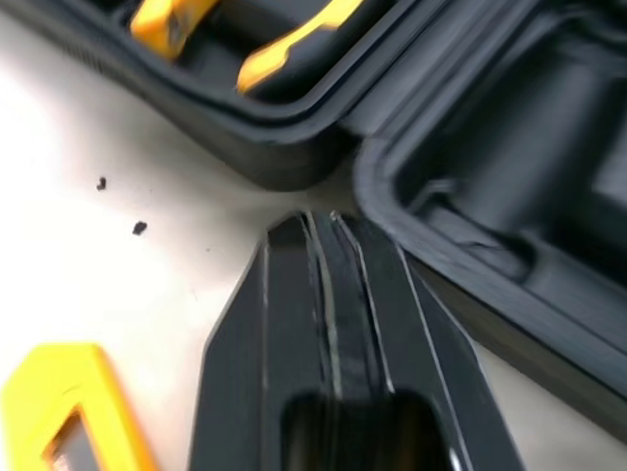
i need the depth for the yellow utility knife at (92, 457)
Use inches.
It's about 4 inches away.
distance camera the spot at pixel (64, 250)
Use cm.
Around 13 centimeters.
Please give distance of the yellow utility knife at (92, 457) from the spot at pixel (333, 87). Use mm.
About 93 millimeters.
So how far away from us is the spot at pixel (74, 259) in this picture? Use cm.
Roughly 13 centimeters.
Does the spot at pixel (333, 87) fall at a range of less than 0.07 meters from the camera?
no
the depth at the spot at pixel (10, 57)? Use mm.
It's about 164 millimeters away.
